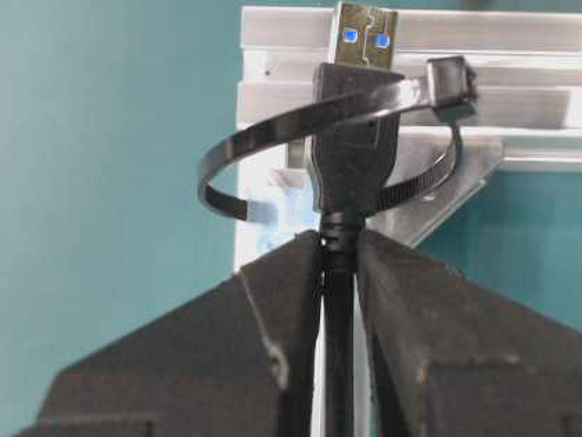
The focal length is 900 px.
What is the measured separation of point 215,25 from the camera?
0.763ft

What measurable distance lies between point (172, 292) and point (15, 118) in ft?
0.199

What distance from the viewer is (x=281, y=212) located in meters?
0.185

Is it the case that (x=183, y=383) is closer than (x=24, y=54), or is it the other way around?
(x=183, y=383)

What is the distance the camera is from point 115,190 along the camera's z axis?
0.223m

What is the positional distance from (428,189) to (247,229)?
38mm

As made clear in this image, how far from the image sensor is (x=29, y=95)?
0.231 m

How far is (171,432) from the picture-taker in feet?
0.242

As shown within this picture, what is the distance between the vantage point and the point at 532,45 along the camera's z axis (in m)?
0.197

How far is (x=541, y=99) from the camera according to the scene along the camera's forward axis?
0.194 m

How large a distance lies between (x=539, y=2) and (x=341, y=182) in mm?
101

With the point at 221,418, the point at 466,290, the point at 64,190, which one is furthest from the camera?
the point at 64,190

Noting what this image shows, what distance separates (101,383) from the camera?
0.261ft

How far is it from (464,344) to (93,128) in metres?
0.157

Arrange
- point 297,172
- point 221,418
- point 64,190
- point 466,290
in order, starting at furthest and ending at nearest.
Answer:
point 64,190 → point 297,172 → point 466,290 → point 221,418

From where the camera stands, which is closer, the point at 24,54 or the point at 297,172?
the point at 297,172

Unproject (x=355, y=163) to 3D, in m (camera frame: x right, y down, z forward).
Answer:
(0.012, -0.010, 0.161)

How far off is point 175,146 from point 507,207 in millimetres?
83

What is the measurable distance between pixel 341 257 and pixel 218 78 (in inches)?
3.39

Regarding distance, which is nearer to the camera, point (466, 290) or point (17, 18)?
point (466, 290)

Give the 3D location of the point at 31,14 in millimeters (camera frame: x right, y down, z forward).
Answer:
(-67, -53, 236)

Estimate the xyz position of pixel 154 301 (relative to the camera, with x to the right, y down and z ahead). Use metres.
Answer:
(-0.032, 0.020, 0.215)

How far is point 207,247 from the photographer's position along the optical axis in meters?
0.218
